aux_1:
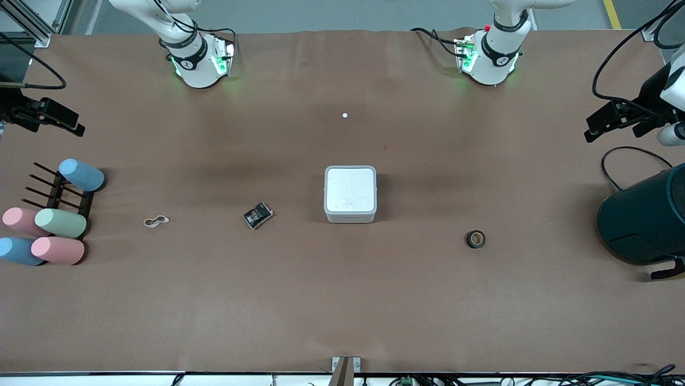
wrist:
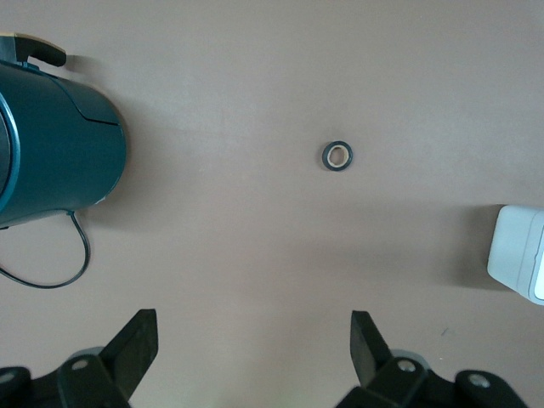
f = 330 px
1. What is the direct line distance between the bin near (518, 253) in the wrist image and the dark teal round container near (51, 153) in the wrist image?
69.9 cm.
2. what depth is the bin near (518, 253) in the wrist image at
53.2 cm.
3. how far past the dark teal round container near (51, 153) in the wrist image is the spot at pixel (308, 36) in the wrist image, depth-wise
16.9 cm.
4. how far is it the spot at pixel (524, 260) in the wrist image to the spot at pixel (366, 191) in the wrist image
26.9 cm.
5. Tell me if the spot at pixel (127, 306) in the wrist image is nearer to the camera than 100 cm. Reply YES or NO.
YES.
